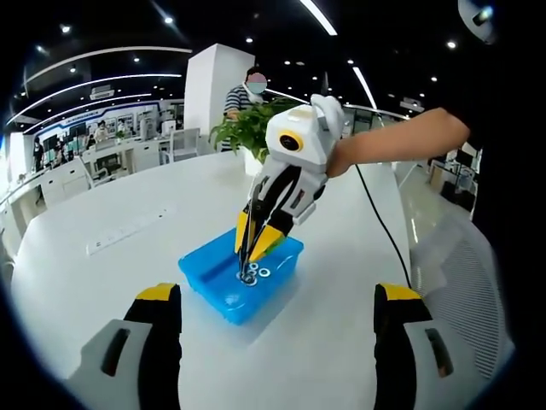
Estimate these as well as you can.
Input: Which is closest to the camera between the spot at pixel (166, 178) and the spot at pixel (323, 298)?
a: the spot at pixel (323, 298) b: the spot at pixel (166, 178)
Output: a
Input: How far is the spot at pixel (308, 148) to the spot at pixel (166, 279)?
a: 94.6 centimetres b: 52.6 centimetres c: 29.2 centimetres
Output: c
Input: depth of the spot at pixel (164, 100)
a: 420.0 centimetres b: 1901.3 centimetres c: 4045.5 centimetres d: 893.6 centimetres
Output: a
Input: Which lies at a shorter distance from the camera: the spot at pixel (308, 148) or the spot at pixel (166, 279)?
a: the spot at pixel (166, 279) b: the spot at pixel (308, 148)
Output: b
